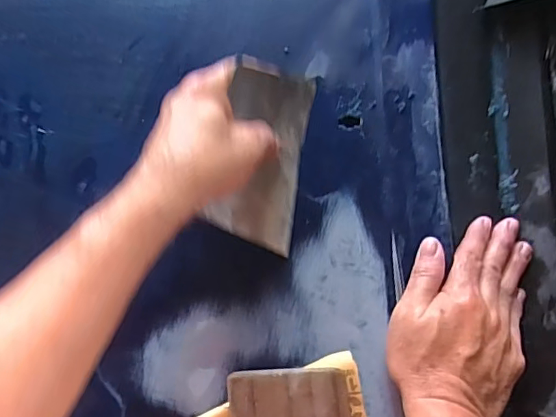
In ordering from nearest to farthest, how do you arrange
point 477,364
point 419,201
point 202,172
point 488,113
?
1. point 202,172
2. point 477,364
3. point 419,201
4. point 488,113

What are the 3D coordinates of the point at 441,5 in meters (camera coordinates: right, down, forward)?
(0.152, -0.190, 0.489)

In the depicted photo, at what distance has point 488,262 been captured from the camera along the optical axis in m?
0.44

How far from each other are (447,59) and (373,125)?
0.11 m

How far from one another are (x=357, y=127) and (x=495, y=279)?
168 mm

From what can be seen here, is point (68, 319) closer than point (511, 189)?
Yes

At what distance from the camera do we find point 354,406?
0.41 meters

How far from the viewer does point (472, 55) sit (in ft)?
1.62

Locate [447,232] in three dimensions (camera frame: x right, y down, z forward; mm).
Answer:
(139, 20, 431)

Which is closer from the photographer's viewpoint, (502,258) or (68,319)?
(68,319)

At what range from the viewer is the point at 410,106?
0.45 m

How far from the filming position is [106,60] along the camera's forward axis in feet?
1.53

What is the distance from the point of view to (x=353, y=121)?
446 millimetres

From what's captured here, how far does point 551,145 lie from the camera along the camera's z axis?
18.27 inches

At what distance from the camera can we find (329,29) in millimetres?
458

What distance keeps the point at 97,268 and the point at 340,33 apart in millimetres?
301

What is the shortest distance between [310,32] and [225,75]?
132 millimetres

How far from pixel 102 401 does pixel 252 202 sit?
0.711 ft

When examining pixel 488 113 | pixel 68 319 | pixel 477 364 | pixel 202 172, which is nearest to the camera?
pixel 68 319

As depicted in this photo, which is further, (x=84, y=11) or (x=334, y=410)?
(x=84, y=11)

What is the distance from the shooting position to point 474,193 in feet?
1.52

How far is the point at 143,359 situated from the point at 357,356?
0.18m

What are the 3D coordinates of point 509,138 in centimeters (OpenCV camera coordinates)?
(21.1, -6.4, 48.1)
